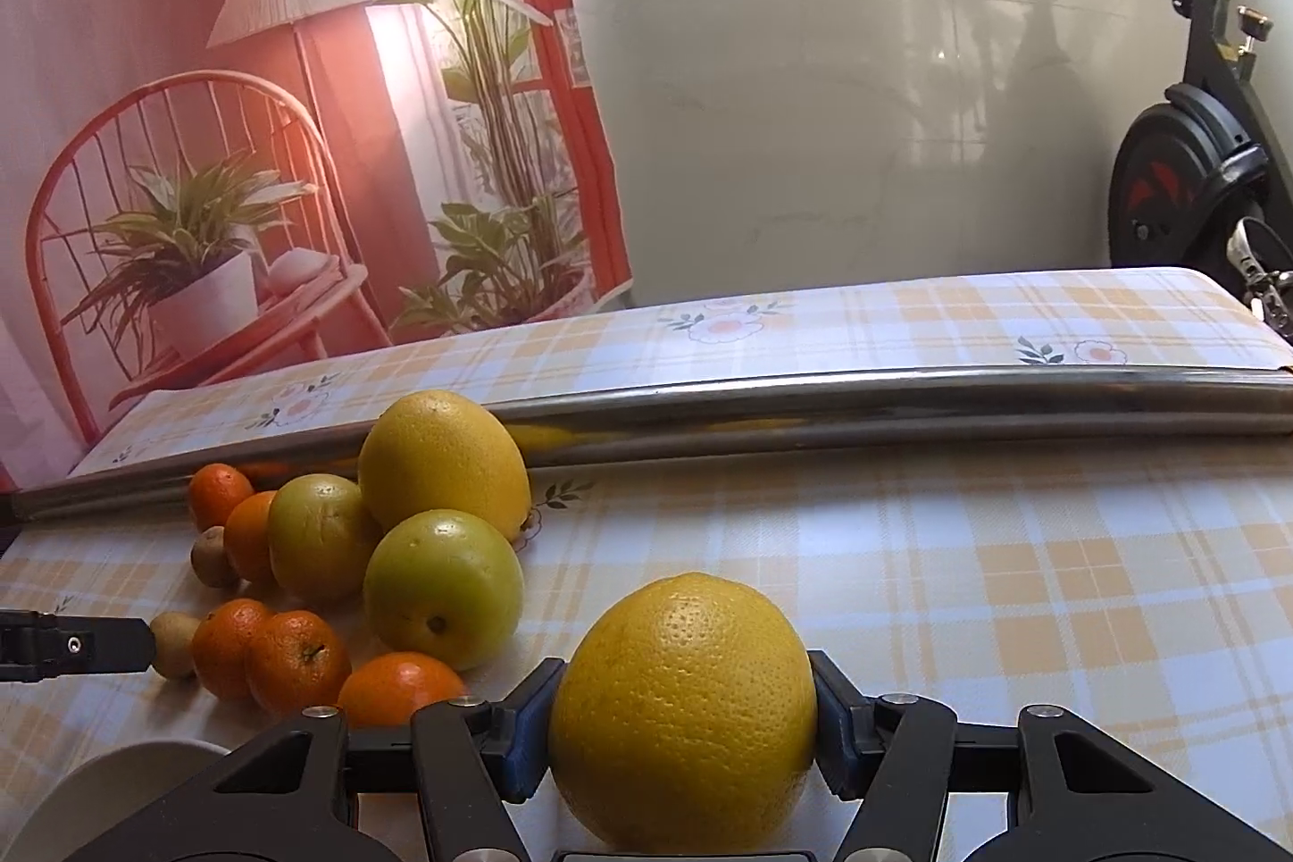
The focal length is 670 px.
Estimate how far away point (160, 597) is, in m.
0.247
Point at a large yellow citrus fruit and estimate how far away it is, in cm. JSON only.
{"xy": [684, 711], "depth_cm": 9.9}
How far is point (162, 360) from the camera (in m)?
0.571
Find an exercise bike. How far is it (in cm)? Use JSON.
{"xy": [1188, 193], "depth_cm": 68.5}
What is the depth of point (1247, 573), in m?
0.156
